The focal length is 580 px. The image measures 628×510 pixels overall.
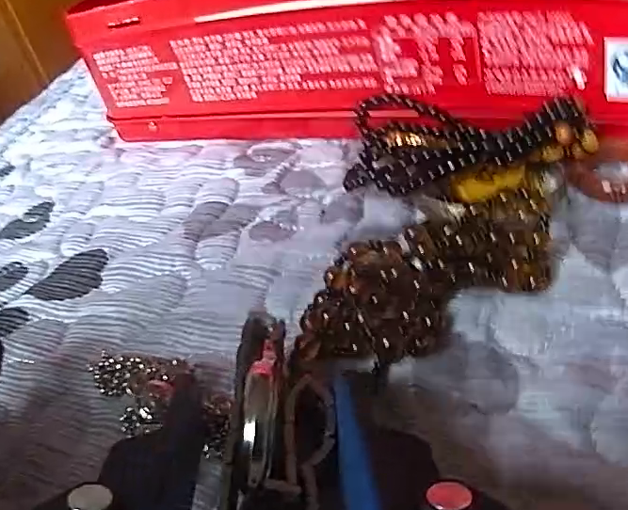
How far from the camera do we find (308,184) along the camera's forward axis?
197mm

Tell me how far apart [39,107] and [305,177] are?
0.737 ft

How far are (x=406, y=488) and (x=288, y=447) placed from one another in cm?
2.8

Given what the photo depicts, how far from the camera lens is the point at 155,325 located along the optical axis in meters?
0.164

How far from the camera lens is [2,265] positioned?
207 mm

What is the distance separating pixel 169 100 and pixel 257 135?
0.041 metres

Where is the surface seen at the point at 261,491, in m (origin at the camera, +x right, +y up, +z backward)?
(-0.009, -0.044, -0.101)

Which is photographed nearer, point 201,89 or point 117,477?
point 117,477

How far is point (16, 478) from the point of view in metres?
0.131

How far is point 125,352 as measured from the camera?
0.159m

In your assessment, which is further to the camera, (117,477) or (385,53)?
(385,53)

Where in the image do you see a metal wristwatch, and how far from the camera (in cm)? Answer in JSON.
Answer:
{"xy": [256, 447], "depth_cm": 10.4}

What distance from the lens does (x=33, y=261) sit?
0.204 metres

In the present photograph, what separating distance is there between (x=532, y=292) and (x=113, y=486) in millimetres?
109

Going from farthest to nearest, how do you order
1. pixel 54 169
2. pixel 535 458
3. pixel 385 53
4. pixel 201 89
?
pixel 54 169 → pixel 201 89 → pixel 385 53 → pixel 535 458

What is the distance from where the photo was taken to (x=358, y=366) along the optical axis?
13.8 centimetres

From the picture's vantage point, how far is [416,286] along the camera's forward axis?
142 mm

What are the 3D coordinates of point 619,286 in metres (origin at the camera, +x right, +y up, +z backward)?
(0.079, -0.008, -0.135)
